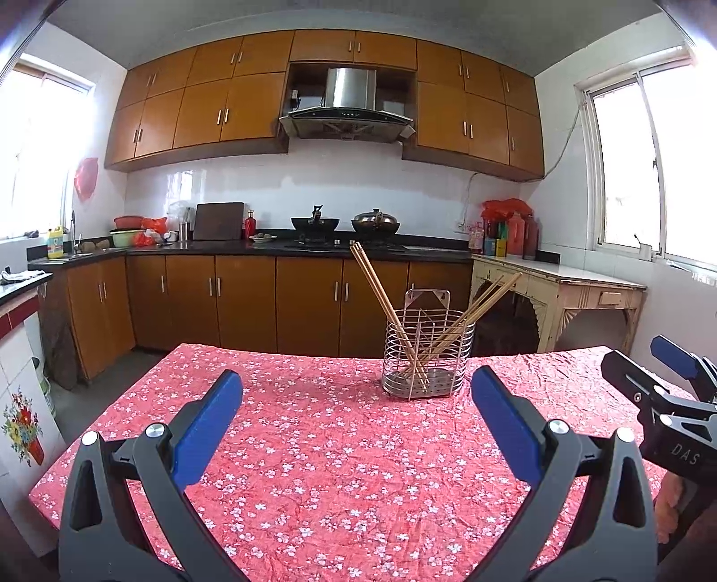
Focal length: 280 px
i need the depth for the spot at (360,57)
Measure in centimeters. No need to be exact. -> Approx. 140 centimeters.
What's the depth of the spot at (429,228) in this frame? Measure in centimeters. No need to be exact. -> Approx. 206 centimeters.
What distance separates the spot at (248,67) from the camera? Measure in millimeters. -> Approx. 1343 millimeters.
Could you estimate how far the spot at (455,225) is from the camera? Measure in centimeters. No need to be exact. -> Approx. 207 centimeters.
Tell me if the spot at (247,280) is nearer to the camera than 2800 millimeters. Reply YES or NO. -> YES.
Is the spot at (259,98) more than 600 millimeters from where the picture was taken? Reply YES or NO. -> YES.
